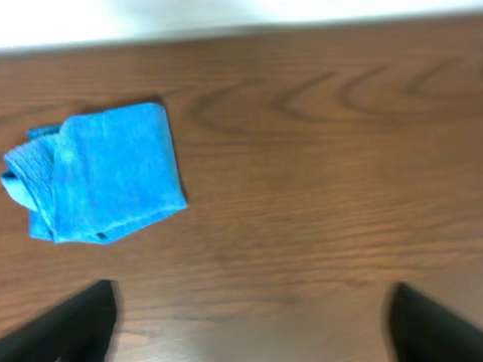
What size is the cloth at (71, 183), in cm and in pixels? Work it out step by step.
True size ≈ 17.8 cm
Opposite edges: (11, 197), (174, 160)
Size in pixels = sqrt((174 - 11)^2 + (197 - 160)^2) = 167 px
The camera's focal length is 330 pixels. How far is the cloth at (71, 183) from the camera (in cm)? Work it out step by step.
Depth = focal length * true size / size in pixels = 330 * 17.8 / 167 = 35.2 cm
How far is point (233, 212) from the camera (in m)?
0.402
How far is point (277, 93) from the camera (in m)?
0.436
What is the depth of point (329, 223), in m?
0.417
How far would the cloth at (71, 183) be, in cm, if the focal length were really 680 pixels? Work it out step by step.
Depth = focal length * true size / size in pixels = 680 * 17.8 / 167 = 72.5 cm
